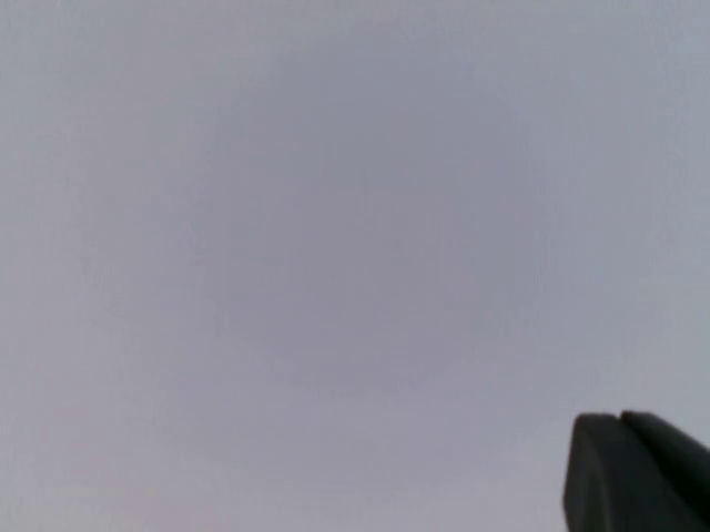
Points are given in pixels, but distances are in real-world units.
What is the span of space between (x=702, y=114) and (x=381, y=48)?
0.616ft

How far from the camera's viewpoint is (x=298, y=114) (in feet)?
1.321

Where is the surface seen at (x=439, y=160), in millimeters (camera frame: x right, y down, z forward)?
(57, -69, 402)

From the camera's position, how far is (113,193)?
42.3 cm

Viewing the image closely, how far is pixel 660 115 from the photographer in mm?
387

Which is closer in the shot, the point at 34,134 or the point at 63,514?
the point at 34,134

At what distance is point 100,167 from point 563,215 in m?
0.286

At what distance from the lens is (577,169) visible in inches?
15.61

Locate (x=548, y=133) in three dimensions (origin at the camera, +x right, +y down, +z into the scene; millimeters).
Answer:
(119, -82, 393)

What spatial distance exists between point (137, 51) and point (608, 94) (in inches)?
10.87

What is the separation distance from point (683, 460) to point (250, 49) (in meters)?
0.355

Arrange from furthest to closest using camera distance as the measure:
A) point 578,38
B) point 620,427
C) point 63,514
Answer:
point 63,514 → point 578,38 → point 620,427

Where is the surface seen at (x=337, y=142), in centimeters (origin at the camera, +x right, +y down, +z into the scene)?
(-0.5, -8.0, 40.4)

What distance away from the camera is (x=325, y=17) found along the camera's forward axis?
0.389 m

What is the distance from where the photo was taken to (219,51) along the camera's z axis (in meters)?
0.397

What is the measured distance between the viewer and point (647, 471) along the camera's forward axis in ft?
0.305

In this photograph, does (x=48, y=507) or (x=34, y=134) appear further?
(x=48, y=507)

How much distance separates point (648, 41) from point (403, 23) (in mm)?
137

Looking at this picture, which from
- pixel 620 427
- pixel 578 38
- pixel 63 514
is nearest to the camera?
pixel 620 427

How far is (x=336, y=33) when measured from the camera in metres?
0.390

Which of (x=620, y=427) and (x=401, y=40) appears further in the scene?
(x=401, y=40)

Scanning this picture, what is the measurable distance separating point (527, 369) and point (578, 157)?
0.443 ft

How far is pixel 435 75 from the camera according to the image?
391 millimetres
